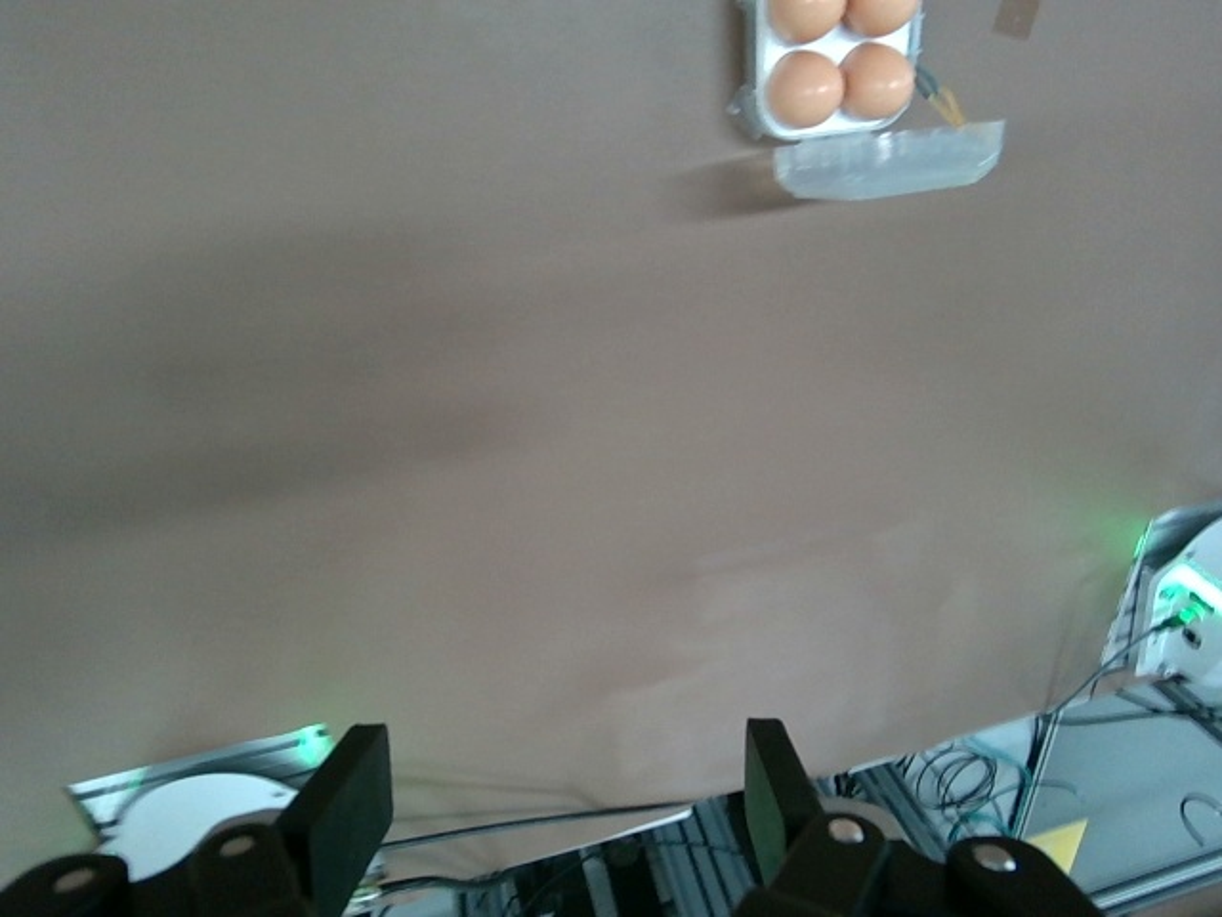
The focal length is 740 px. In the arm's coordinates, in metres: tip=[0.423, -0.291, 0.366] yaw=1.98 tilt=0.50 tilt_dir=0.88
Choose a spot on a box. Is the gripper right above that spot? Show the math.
Box: at (831, 127)
Spot straight below the gripper: (460, 285)
Error right in the image ≈ 0.229 m
Error up in the image ≈ 0.089 m
Image right, in the arm's axes = (cos(yaw), sin(yaw)) = (cos(1.98), sin(1.98)) = (-0.398, 0.917)
Image up, in the arm's axes = (-sin(yaw), cos(yaw)) = (-0.917, -0.398)
Move = error right * image right + error up * image up = 0.229 * (-0.398, 0.917) + 0.089 * (-0.917, -0.398) = (-0.173, 0.175) m
Target = tip + move = (0.423, -0.291) + (-0.173, 0.175) = (0.250, -0.116) m
Length of the move = sqrt((-0.173)^2 + 0.175^2) = 0.246 m
Lined up (within 0.02 m)? 0.246 >= 0.02, so no
